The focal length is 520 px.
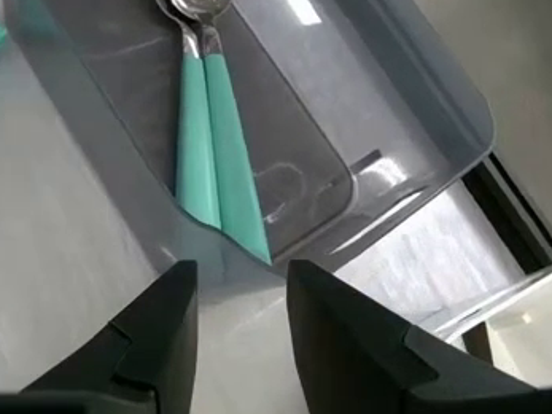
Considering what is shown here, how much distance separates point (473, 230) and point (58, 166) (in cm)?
23.1

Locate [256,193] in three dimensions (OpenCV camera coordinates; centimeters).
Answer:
(-0.9, -0.6, 23.5)

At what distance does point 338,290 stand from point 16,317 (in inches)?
5.82

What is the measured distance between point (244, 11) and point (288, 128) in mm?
76

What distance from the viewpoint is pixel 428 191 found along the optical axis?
0.306 metres

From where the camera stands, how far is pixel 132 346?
0.066 m

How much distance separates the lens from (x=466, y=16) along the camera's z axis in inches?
79.21

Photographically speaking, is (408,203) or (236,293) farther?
(408,203)

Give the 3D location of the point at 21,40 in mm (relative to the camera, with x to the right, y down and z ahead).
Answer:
(-115, -75, 221)

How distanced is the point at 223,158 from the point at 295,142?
58 mm

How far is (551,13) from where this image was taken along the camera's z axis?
7.505 ft

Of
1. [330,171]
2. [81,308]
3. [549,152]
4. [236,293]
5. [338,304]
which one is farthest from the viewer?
[549,152]

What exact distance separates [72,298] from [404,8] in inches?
9.56

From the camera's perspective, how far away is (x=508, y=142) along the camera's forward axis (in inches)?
71.66

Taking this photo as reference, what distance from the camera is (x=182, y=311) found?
0.078 meters

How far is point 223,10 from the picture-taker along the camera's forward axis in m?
0.273

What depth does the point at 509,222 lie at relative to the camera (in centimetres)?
32.1

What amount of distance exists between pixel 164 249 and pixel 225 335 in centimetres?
4.5

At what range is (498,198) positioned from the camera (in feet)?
1.046

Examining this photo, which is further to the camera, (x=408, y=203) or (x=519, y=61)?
(x=519, y=61)

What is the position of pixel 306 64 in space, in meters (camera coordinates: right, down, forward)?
(0.016, -0.082, 0.303)

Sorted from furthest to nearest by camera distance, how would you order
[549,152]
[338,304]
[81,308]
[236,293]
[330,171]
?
[549,152]
[330,171]
[236,293]
[81,308]
[338,304]

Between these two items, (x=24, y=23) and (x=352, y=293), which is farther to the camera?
(x=24, y=23)
